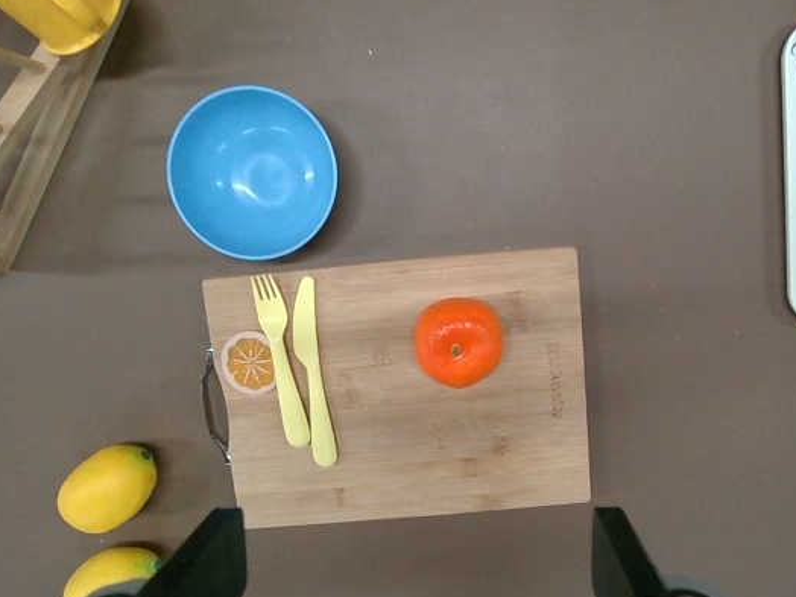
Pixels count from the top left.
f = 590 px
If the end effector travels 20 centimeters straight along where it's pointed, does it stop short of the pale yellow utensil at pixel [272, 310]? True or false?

true

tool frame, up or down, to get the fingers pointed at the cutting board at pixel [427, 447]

down

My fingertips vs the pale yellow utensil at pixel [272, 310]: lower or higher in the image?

lower

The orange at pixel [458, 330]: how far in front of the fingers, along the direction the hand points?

30.2 centimeters

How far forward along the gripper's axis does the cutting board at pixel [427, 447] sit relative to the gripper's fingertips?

36.4 centimeters

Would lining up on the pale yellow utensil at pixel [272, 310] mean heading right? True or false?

false

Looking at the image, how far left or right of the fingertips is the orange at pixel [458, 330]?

right 1.0 centimeters

